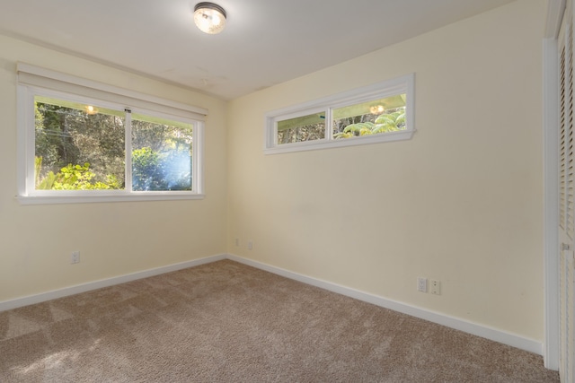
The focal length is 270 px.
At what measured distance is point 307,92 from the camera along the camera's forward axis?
312 cm

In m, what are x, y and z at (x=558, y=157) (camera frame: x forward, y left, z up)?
(1.62, -1.64, 0.21)

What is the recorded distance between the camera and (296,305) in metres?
2.53

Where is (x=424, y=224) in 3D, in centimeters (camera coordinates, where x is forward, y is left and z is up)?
(228, -116, -28)

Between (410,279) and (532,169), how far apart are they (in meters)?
1.21

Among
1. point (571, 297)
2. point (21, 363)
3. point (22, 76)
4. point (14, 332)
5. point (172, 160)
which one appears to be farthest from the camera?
point (172, 160)

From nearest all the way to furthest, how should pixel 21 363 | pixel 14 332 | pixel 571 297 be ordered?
pixel 571 297 → pixel 21 363 → pixel 14 332

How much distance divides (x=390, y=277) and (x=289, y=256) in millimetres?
1255

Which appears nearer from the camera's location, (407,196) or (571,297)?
(571,297)

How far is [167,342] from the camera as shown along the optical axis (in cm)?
192

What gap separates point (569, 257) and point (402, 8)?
1.85 metres

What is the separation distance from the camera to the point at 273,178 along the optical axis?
3492 millimetres

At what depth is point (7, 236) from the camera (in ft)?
7.85

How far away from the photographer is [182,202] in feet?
11.9

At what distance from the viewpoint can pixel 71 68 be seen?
8.77 ft

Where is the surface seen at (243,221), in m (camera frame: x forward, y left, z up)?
(3.90, 0.63, -0.44)

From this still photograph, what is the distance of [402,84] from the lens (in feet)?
7.91

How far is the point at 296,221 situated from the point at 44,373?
238cm

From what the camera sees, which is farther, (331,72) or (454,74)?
(331,72)

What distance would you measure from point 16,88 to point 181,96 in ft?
5.15

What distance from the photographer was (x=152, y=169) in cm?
341

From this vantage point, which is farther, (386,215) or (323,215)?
(323,215)

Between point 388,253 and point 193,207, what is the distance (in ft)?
8.49
